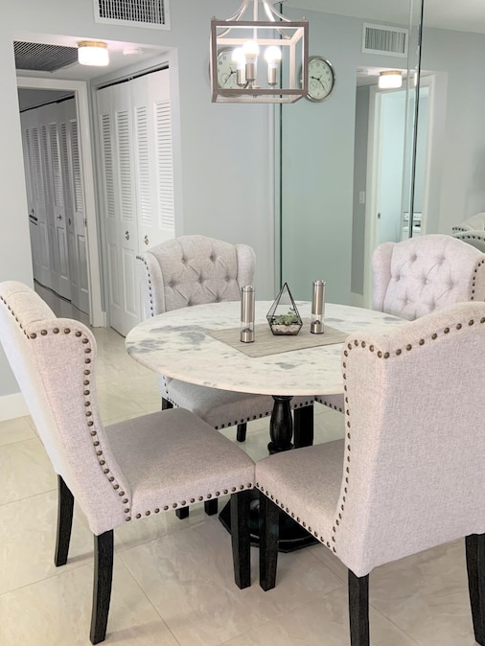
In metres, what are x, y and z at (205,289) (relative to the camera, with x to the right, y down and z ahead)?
(-0.18, -0.16, 2.98)

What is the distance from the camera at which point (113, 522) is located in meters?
1.77

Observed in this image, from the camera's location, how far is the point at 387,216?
336 cm

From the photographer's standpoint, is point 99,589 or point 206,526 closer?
point 99,589

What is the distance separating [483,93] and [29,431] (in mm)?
2883

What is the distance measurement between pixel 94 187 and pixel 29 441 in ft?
8.29

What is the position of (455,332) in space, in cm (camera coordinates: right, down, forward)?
(46, 2, 130)

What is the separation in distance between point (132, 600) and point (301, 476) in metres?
0.74

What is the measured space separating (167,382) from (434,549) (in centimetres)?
125

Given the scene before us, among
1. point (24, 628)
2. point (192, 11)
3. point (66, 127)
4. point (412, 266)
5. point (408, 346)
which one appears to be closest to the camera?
point (408, 346)

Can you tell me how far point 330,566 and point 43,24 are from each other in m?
2.97

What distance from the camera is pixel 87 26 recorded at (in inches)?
130

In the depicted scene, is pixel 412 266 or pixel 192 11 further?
pixel 192 11

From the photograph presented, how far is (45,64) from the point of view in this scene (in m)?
4.36

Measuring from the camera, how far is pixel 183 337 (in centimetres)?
225

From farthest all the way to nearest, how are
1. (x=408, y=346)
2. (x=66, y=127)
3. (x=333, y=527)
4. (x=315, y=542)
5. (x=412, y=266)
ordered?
(x=66, y=127) > (x=412, y=266) > (x=315, y=542) > (x=333, y=527) > (x=408, y=346)

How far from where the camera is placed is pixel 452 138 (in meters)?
2.95

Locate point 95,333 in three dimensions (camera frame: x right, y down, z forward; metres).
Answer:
(-1.23, 0.08, 5.15)

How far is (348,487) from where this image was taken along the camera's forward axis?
153 centimetres

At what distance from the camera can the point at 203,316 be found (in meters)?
2.56

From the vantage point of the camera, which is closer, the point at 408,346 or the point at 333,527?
the point at 408,346

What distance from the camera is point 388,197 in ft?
11.0

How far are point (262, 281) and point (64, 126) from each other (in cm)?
250
